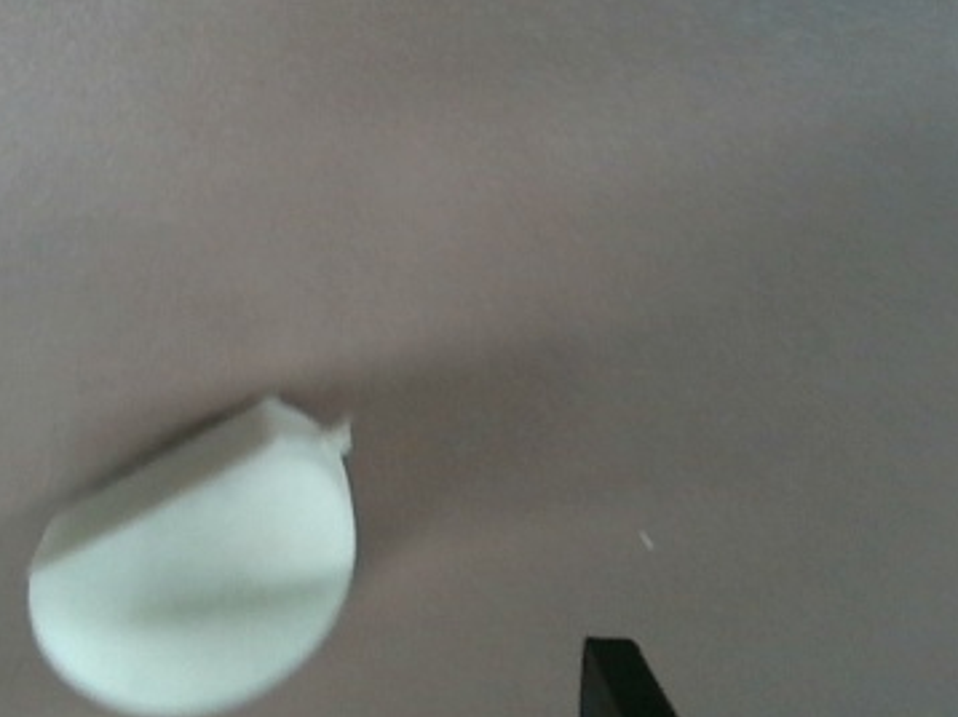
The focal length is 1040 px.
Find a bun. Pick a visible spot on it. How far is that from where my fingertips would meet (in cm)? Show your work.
Where the fingertips would meet: at (275, 697), depth ≈ 16.4 cm
Bun: at (196, 573), depth ≈ 19.8 cm
Forward = object depth - fingertip depth = 19.8 - 16.4 = 3.4 cm
Right of the fingertips ≈ -1.7 cm
Down from the fingertips ≈ -1.1 cm
Total distance = sqrt(forward^2 + right^2 + down^2) = sqrt(3.4^2 + (-1.7)^2 + (-1.1)^2) = 4.0 cm
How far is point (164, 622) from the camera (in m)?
0.198
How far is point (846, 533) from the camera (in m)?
0.228
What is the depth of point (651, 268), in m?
0.213
